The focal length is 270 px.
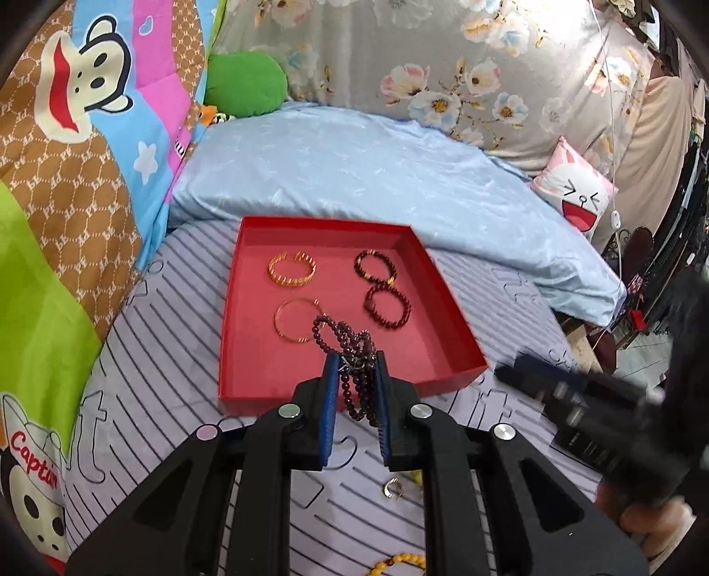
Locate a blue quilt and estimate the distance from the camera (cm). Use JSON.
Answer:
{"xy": [376, 177], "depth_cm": 52.8}

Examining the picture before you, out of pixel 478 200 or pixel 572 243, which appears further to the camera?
pixel 572 243

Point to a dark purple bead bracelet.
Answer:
(337, 332)

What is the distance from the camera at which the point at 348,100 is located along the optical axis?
911 millimetres

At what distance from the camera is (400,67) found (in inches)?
30.81

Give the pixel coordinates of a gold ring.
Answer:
(391, 490)

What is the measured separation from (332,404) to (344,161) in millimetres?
563

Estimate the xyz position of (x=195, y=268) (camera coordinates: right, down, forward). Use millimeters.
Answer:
(-203, -25, 306)

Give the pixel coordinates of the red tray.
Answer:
(231,337)

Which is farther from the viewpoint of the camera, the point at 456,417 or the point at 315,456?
the point at 456,417

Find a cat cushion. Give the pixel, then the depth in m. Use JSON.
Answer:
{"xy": [575, 195], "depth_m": 0.817}

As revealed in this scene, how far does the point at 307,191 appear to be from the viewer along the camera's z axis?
421mm

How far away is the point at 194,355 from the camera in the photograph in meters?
0.229

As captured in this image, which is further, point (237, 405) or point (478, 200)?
point (478, 200)

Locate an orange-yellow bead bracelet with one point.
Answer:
[398, 565]

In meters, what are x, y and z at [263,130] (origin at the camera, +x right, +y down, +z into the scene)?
(-0.247, -0.431, 0.625)

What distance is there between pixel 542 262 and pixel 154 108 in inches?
31.14

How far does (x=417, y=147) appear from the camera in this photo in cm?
82.1

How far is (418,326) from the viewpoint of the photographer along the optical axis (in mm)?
321

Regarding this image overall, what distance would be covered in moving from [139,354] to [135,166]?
23.8 cm

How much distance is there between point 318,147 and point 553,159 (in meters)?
1.062

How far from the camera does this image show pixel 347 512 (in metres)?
0.165

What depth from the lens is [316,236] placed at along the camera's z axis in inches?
14.59
